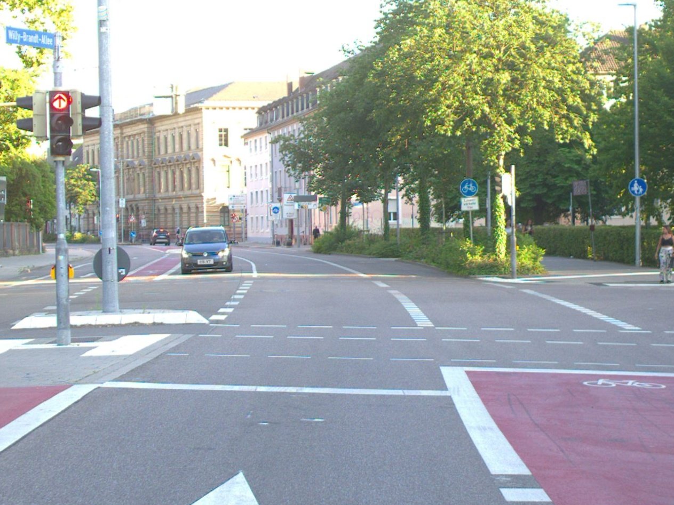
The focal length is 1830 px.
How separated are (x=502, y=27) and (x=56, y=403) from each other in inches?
1540

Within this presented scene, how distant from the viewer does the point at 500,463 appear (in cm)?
1192

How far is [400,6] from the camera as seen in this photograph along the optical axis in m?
62.9

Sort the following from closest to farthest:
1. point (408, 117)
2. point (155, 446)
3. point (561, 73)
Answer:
point (155, 446)
point (561, 73)
point (408, 117)

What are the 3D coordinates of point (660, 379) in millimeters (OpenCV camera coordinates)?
(3385, 1319, 19142)

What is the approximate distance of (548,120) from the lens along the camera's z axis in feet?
178

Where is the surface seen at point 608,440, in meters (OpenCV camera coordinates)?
(1.96, 1.36, 13.24)

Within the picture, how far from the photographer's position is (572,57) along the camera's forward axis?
5515 cm

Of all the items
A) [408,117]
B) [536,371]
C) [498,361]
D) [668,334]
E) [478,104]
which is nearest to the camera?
[536,371]

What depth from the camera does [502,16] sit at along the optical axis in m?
54.0

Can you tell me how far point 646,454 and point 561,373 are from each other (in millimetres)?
7050

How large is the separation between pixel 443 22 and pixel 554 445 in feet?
140

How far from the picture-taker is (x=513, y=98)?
178 feet

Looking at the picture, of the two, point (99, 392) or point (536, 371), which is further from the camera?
point (536, 371)

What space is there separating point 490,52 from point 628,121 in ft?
41.3

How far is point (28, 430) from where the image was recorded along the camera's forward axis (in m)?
13.4

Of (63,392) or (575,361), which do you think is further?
(575,361)

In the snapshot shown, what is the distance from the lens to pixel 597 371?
19.6 metres

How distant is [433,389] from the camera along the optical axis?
57.1ft

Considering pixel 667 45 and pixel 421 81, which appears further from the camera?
pixel 667 45

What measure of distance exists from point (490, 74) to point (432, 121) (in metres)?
3.11

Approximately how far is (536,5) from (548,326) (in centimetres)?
2975

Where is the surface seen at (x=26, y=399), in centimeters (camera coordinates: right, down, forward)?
(-267, 126, 1573)
